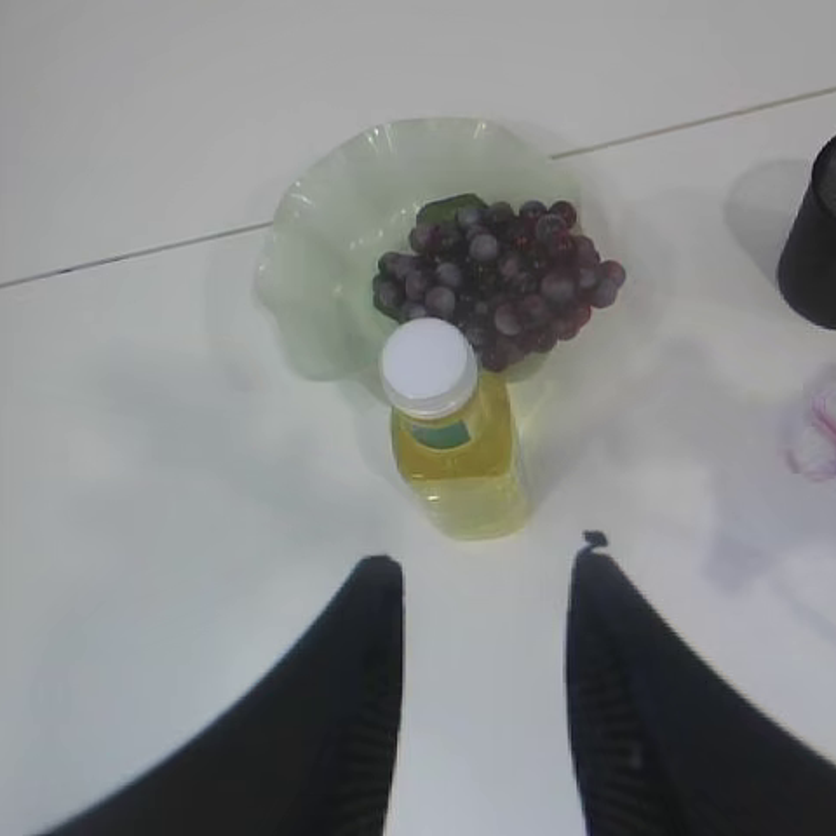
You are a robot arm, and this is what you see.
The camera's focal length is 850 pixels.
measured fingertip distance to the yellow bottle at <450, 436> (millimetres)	274
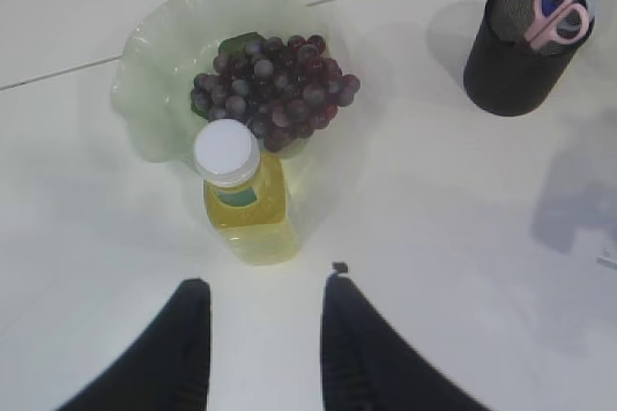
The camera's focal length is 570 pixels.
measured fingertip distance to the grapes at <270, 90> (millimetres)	411
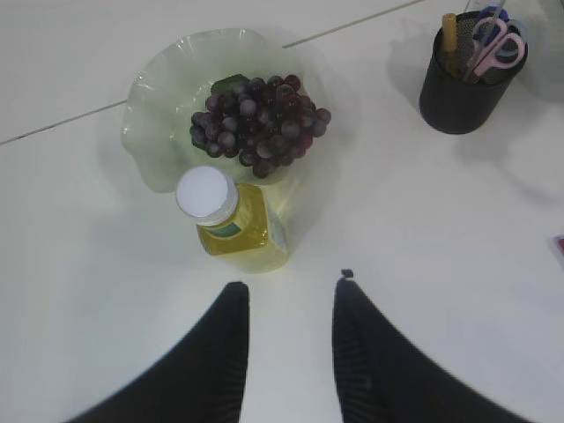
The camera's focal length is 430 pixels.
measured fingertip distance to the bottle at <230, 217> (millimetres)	201
